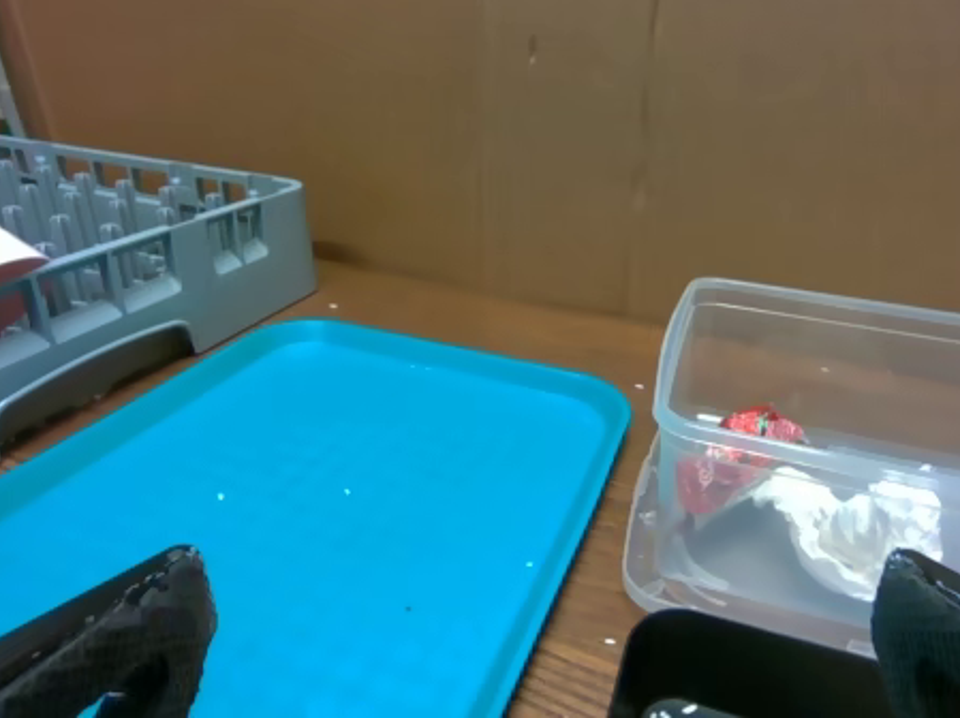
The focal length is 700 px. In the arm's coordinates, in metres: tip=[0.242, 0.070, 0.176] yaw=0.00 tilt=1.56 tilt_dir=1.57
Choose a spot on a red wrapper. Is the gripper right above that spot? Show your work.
Red wrapper: pixel (719, 473)
Spot straight below the gripper: below the picture
Error right in the picture ≈ 0.084 m
Error up in the picture ≈ 0.177 m
Picture right, in the arm's axes = (cos(yaw), sin(yaw)) = (cos(0.00), sin(0.00)) = (1.000, 0.000)
Picture up, in the arm's axes = (-sin(yaw), cos(yaw)) = (0.000, 1.000)
Move = error right × picture right + error up × picture up = 0.084 × (1.000, 0.000) + 0.177 × (0.000, 1.000) = (0.084, 0.177) m
Goal = tip + move = (0.242, 0.070) + (0.084, 0.177) = (0.326, 0.247) m
Length of the move = √(0.084² + 0.177²) = 0.196 m
Lined up (within 0.02 m)? 0.196 ≥ 0.02, so no
